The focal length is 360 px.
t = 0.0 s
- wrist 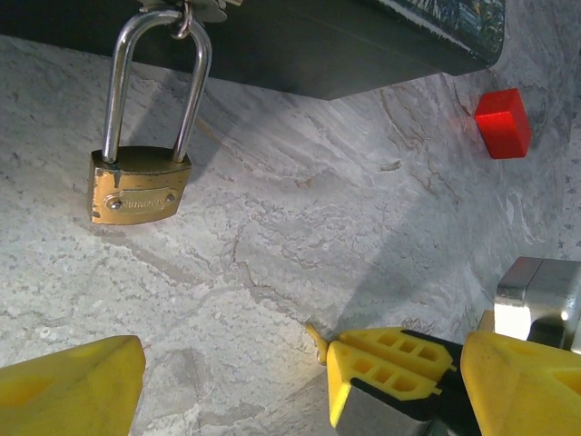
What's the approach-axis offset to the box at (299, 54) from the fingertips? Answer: 6.9 cm
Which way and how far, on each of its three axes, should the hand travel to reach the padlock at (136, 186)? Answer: 5.1 cm to the left, 3.3 cm up, 3.6 cm forward
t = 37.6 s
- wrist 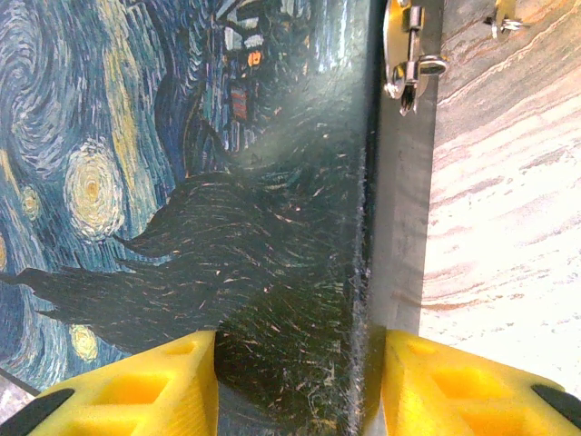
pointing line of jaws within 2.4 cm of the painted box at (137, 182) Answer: Nope
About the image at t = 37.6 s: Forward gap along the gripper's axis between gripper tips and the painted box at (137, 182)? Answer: 2.4 cm
